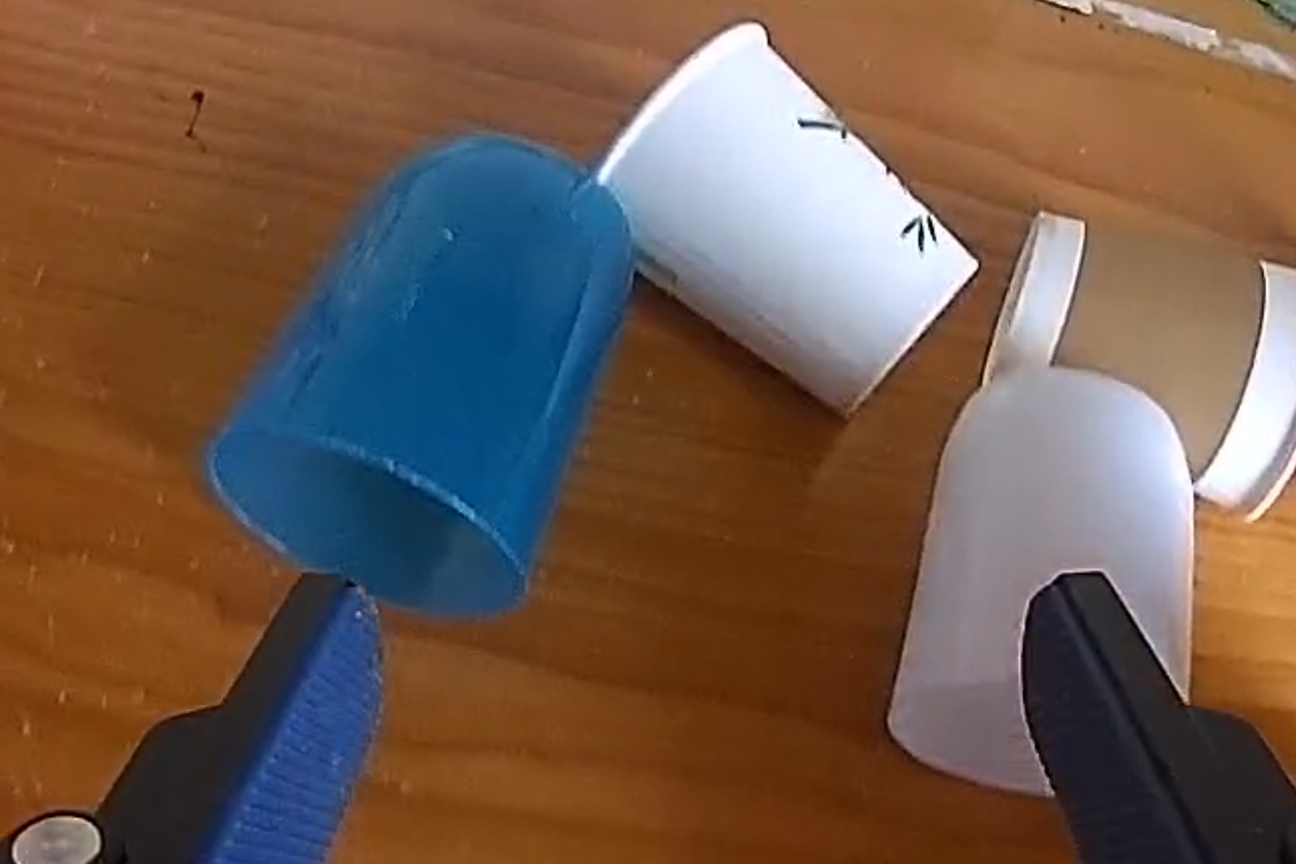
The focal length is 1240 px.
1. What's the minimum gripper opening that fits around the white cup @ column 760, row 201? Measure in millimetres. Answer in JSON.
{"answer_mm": 59}
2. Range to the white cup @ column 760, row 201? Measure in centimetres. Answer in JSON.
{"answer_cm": 29.4}
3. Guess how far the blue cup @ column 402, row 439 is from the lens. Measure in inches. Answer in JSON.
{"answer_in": 9.1}
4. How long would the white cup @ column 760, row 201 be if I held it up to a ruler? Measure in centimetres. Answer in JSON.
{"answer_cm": 8.6}
